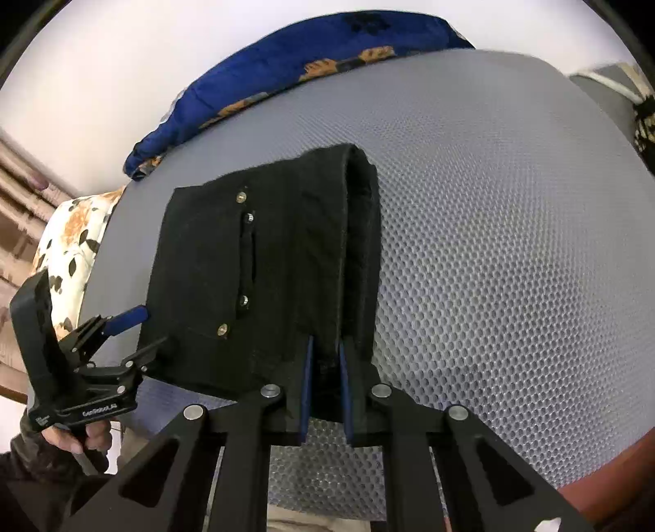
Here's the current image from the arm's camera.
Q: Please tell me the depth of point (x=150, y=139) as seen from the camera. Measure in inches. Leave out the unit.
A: 16.8
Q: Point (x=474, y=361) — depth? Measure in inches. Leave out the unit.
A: 5.1
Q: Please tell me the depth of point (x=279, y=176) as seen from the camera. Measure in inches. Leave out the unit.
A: 7.2
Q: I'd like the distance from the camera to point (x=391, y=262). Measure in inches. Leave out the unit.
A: 7.0
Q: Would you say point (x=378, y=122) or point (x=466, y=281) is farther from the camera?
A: point (x=378, y=122)
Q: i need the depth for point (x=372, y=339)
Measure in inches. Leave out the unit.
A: 6.3
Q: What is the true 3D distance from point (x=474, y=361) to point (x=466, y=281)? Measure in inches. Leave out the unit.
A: 2.1
